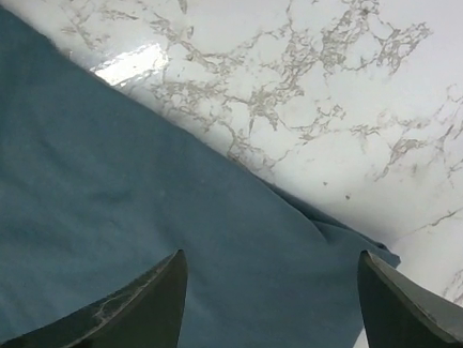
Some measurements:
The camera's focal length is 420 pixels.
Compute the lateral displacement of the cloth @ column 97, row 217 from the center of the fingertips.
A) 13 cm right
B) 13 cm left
B
